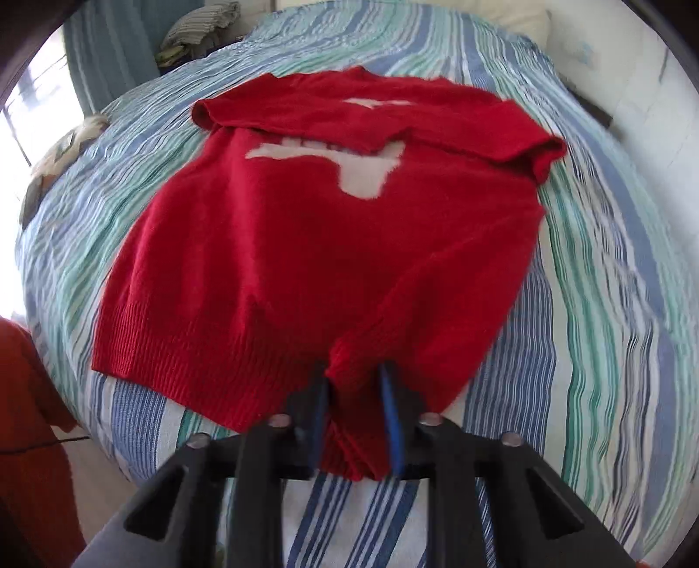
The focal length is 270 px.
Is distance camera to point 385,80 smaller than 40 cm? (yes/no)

Yes

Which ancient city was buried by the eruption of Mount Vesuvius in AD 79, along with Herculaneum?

Pompeii

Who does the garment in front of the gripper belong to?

I can't tell from the photo who owns it.

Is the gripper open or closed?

It is partly open, with a gap between its two fingers where some fabric is bunched up.

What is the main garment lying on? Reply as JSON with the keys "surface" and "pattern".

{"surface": "bed with a sheet or cover", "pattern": "stripes"}

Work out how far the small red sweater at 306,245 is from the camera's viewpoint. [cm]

About 12.0 cm.

